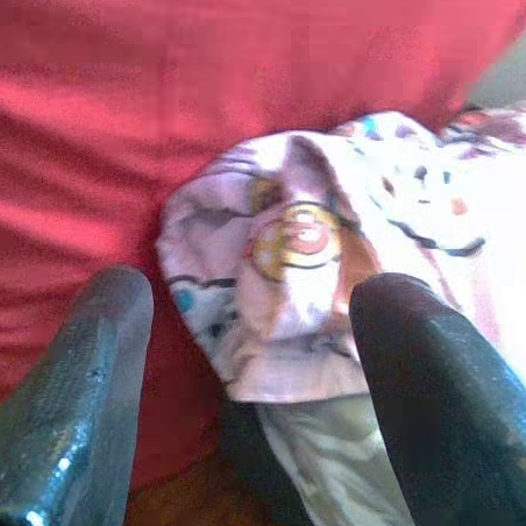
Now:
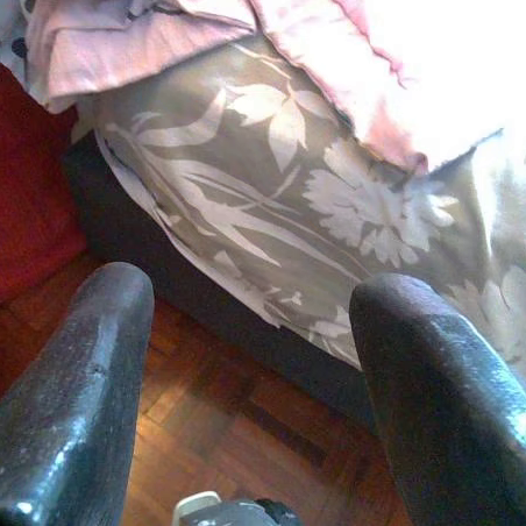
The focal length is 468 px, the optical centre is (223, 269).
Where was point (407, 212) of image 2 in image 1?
out of view
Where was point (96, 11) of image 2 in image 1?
[285, 346]
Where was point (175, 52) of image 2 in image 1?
[342, 388]
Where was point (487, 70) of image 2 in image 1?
out of view
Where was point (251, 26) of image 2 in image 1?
hidden
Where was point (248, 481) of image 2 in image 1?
out of view
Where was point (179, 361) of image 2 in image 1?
out of view
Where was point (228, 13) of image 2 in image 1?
hidden
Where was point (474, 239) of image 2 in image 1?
out of view
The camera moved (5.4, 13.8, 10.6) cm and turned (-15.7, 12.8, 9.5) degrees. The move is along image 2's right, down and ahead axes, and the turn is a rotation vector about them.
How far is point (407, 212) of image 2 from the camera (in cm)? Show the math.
Same point in image 1: out of view, so can't triangulate
Estimated depth ≈ 31.6 cm
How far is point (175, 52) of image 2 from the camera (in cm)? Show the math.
Same point in image 1: (342, 388)
Lens distortion: small
Corrected for the turn = (342, 388) rotated by (15.7, -12.8, -9.5) degrees = (240, 244)
Disparity in y = 244 − 52 = 192 px
Pixels from centre = 244 − 269 = -25 px
Depth = (focal length × move down − pixels from centre × move ahead) / disparity = (468 × 13.8 − (-25) × 10.6) / 192 = (6458.4 − (-265)) / 192 = 6723.4 / 192 = 35.0 cm
